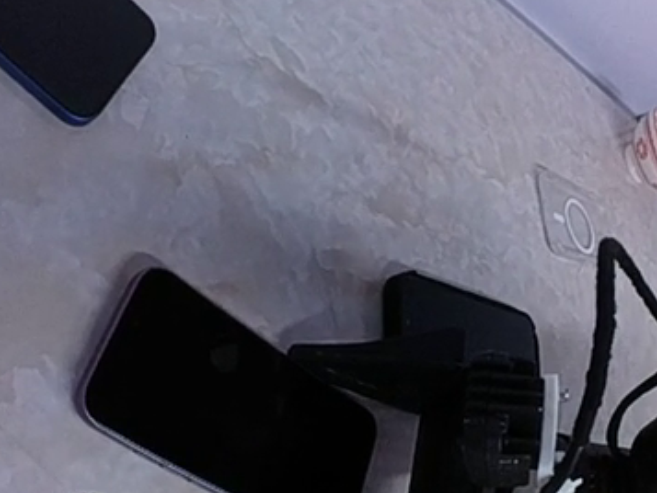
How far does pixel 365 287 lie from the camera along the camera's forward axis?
353mm

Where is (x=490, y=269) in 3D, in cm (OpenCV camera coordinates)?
(11.4, 1.7, 44.9)

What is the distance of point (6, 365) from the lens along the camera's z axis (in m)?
0.213

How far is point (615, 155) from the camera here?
0.724m

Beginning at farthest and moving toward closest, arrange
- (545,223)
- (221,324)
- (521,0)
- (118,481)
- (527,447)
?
(521,0) > (545,223) > (221,324) > (118,481) > (527,447)

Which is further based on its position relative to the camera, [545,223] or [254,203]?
[545,223]

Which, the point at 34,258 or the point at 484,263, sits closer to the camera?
the point at 34,258

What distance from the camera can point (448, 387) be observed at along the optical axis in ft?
0.932

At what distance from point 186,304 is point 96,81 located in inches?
4.01

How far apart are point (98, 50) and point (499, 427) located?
0.722ft

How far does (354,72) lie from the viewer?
0.400 m

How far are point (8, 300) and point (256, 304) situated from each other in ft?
0.383

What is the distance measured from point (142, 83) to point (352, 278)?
0.149 m

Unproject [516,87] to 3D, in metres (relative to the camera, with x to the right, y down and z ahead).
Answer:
(0.171, -0.146, 0.567)

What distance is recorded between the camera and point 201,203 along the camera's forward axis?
294mm

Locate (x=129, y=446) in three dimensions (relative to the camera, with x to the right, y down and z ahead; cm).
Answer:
(-7.6, 7.6, 23.3)

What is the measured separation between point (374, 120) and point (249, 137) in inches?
4.18

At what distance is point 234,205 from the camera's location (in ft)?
1.005

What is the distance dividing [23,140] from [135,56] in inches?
2.66

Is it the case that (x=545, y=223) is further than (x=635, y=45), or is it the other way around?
(x=635, y=45)

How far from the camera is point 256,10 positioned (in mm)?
353

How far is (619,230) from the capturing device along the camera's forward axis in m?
0.659

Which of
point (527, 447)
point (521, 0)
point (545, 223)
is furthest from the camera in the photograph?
point (521, 0)
